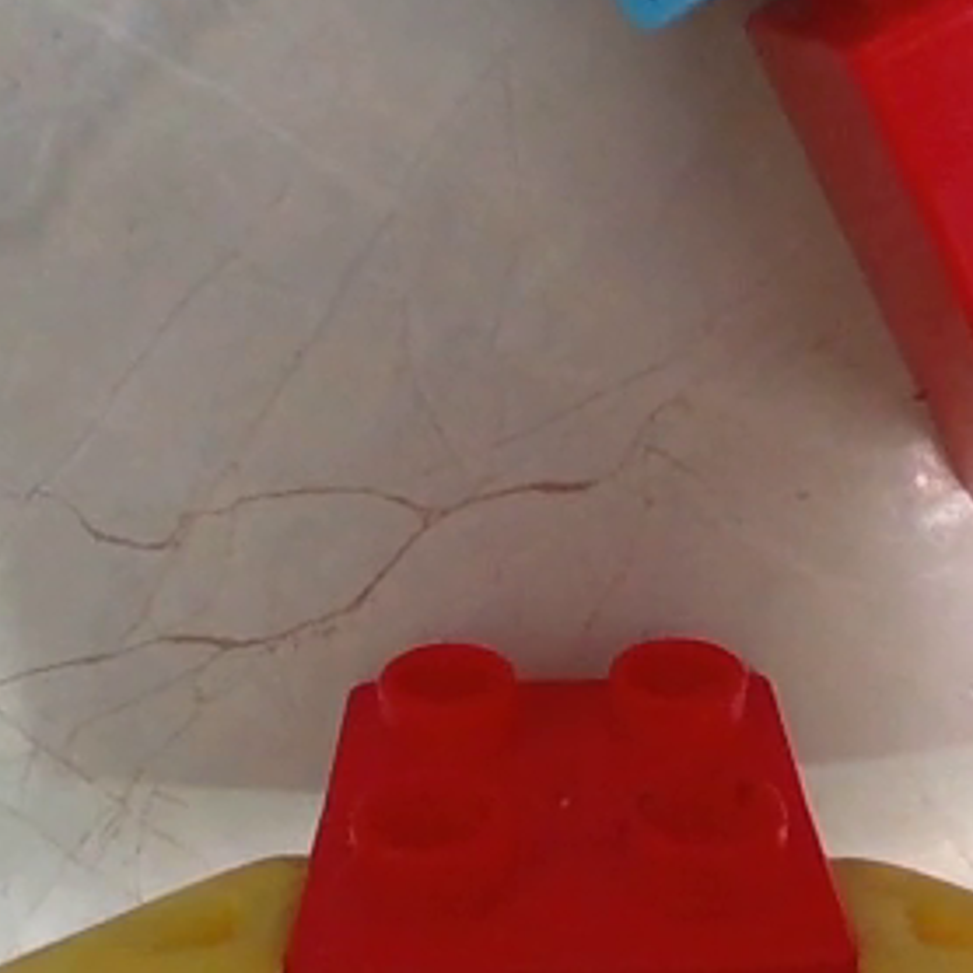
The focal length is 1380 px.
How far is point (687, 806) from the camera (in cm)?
8.0
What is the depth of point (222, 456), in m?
0.10
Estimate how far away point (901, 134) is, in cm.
6.0
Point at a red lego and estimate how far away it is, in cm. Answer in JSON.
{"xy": [568, 946], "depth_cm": 7.1}
